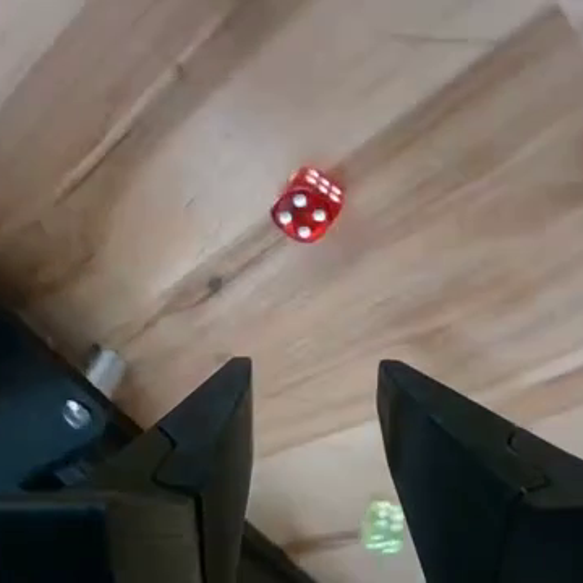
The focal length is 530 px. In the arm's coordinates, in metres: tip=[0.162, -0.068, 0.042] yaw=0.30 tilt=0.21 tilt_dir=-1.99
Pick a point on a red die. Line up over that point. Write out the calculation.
Red die: pixel (306, 204)
Where the gripper would land: (323, 275)
Gap right in the picture ≈ -0.005 m
Gap up in the picture ≈ 0.026 m
Picture right, in the arm's axes = (cos(yaw), sin(yaw)) = (cos(0.30), sin(0.30)) = (0.955, 0.296)
Picture up, in the arm's axes = (-sin(yaw), cos(yaw)) = (-0.296, 0.955)
Move = gap right × picture right + gap up × picture up = -0.005 × (0.955, 0.296) + 0.026 × (-0.296, 0.955) = (-0.012, 0.023) m
Goal = tip + move = (0.162, -0.068) + (-0.012, 0.023) = (0.150, -0.045) m
Length of the move = √((-0.012)² + 0.023²) = 0.026 m
Lined up to begin with (within 0.02 m)? 0.026 ≥ 0.02, so no
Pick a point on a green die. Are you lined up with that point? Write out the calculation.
Green die: pixel (384, 523)
Where the gripper would land: (323, 275)
Gap right in the picture ≈ 0.030 m
Gap up in the picture ≈ -0.112 m
Picture right, in the arm's axes = (cos(yaw), sin(yaw)) = (cos(0.30), sin(0.30)) = (0.955, 0.296)
Picture up, in the arm's axes = (-sin(yaw), cos(yaw)) = (-0.296, 0.955)
Move = gap right × picture right + gap up × picture up = 0.030 × (0.955, 0.296) + (-0.112) × (-0.296, 0.955) = (0.062, -0.098) m
Goal = tip + move = (0.162, -0.068) + (0.062, -0.098) = (0.224, -0.166) m
Length of the move = √(0.062² + (-0.098)²) = 0.116 m
Lined up (within 0.02 m)? 0.116 ≥ 0.02, so no
